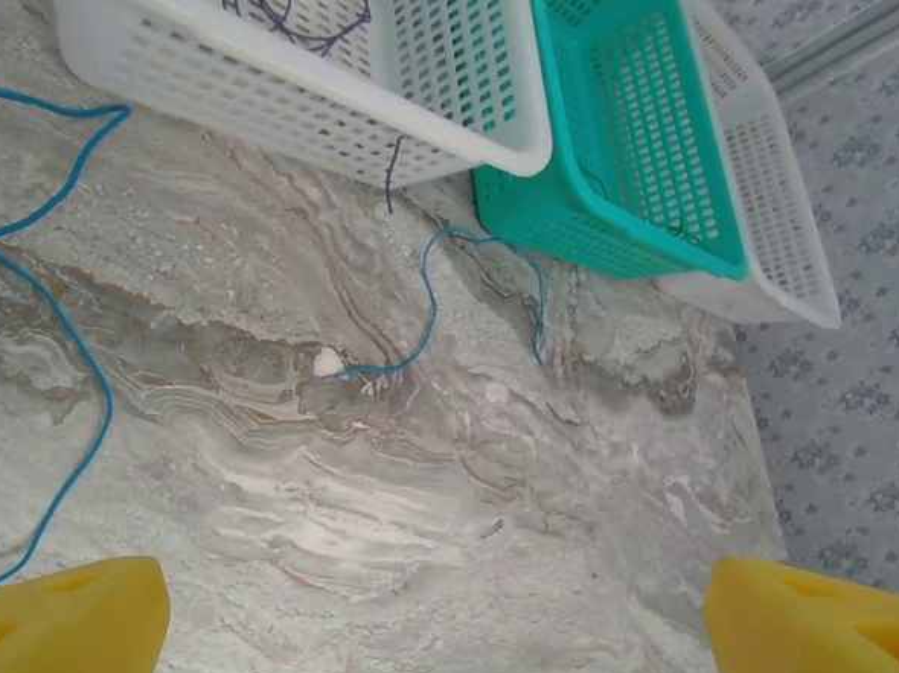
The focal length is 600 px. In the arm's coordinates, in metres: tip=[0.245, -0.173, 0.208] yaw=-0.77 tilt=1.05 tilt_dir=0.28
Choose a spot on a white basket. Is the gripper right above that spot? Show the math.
White basket: pixel (435, 87)
Where the gripper would land: (105, 606)
Gap right in the picture: about 0.123 m
Gap up in the picture: about 0.314 m
Picture right, in the arm's axes = (cos(yaw), sin(yaw)) = (cos(-0.77), sin(-0.77)) = (0.718, -0.696)
Picture up, in the arm's axes = (-sin(yaw), cos(yaw)) = (0.696, 0.718)
Move = gap right * picture right + gap up * picture up = 0.123 * (0.718, -0.696) + 0.314 * (0.696, 0.718) = (0.307, 0.140) m
Goal = tip + move = (0.245, -0.173) + (0.307, 0.140) = (0.552, -0.033) m
Length of the move = sqrt(0.307^2 + 0.140^2) = 0.337 m
Lined up (within 0.02 m)? 0.337 >= 0.02, so no
